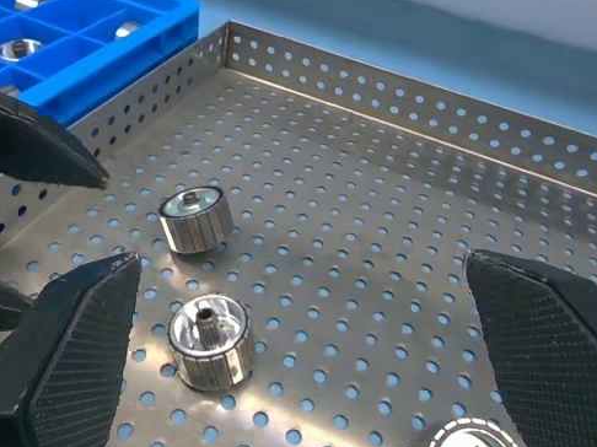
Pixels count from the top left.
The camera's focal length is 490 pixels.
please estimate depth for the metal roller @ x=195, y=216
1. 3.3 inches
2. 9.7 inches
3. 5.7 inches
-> 2
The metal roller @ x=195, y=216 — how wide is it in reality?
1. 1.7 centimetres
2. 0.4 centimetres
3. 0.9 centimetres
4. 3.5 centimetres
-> 4
